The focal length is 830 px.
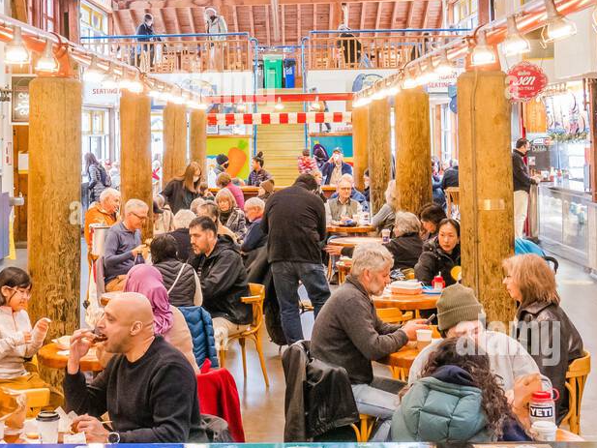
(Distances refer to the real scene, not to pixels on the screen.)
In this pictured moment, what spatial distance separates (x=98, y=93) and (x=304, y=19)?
1184 centimetres

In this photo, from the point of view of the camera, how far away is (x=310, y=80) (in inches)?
767

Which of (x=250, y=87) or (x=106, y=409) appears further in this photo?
(x=250, y=87)

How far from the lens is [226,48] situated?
21433mm

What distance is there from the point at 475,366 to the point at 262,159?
17.1m

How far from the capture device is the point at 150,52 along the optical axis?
20.1 meters

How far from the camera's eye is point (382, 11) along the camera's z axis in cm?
2911

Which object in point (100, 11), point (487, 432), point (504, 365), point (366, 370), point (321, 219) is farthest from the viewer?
point (100, 11)

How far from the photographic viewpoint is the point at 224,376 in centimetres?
450

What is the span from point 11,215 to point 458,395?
12.0 metres

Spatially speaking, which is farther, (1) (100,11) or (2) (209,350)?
(1) (100,11)

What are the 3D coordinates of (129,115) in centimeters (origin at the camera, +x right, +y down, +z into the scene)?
(-236, -150, 1128)

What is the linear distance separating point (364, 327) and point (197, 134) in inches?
526

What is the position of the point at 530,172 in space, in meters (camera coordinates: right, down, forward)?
(4.53, -1.04, 16.76)

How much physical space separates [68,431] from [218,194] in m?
8.44

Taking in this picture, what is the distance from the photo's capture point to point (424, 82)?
30.7 feet

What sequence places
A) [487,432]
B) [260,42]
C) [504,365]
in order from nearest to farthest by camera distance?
[487,432]
[504,365]
[260,42]

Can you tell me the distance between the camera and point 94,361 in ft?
16.5

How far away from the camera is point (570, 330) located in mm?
4929

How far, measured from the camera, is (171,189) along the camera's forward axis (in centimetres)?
1246

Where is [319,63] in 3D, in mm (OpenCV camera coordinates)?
(551, -4212, 21515)

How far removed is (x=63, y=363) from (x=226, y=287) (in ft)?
7.73
